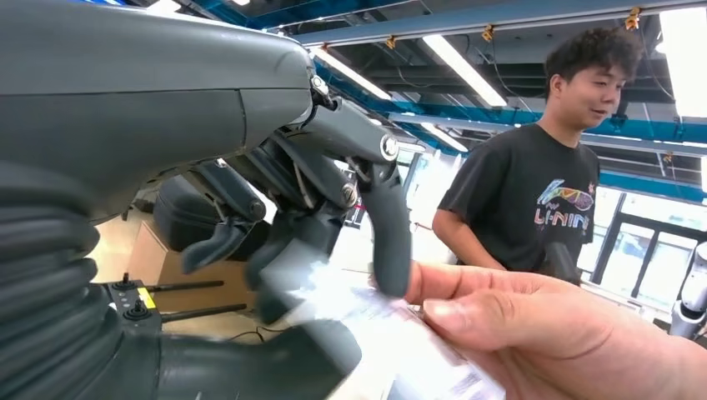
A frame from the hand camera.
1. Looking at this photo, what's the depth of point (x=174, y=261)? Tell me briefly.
Estimated at 628 millimetres.
